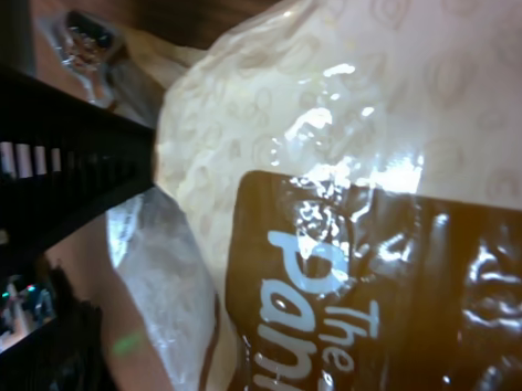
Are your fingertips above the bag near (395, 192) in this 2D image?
no
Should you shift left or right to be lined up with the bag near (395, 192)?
right
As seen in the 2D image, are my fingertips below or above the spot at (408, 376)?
above
